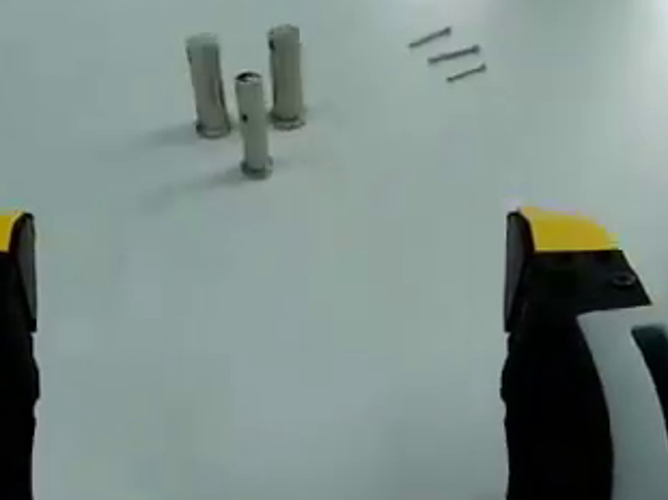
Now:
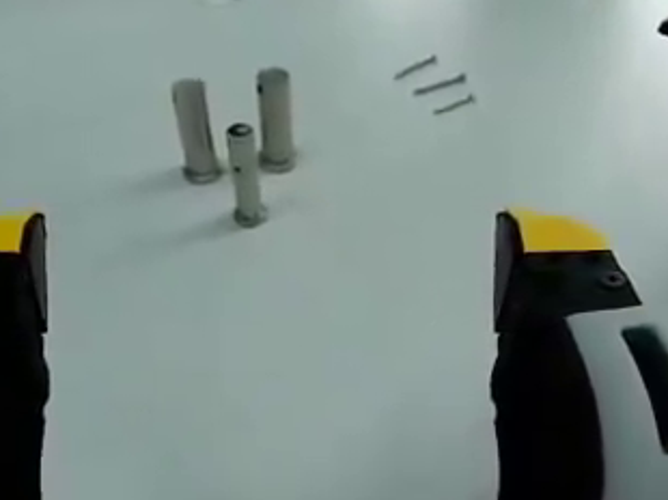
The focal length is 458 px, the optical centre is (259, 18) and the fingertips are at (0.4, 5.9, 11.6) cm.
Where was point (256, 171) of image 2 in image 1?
[264, 124]
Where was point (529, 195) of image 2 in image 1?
[541, 169]
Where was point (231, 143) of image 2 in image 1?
[239, 93]
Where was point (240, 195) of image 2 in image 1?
[248, 147]
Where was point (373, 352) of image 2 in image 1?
[379, 319]
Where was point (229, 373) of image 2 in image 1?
[231, 329]
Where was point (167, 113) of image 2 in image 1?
[182, 71]
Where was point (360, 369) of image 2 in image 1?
[365, 336]
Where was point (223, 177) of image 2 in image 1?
[233, 132]
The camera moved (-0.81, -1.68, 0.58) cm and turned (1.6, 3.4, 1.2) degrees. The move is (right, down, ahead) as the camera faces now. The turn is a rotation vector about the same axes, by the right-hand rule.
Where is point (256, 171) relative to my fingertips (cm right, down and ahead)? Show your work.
Same point in image 1: (264, 124)
Lens distortion: too large to triangulate
Depth: about 22.5 cm
Right of the camera: about -0.2 cm
Down from the camera: about 7.8 cm
From the fingertips = (right, down, depth) - fingertips = (-0.2, 7.8, 22.5) - (0.4, 5.9, 11.6) = (-0.6, 1.9, 10.9) cm
Is that point where the fingertips would close? no
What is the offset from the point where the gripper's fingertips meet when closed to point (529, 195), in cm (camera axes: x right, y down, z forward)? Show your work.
Same point in image 1: (541, 169)
Lens distortion: too large to triangulate
Depth: about 22.5 cm
Right of the camera: about 16.1 cm
Down from the camera: about 10.6 cm
From the fingertips = (right, down, depth) - fingertips = (16.1, 10.6, 22.5) - (0.4, 5.9, 11.6) = (15.7, 4.7, 10.9) cm
Is that point where the fingertips would close? no
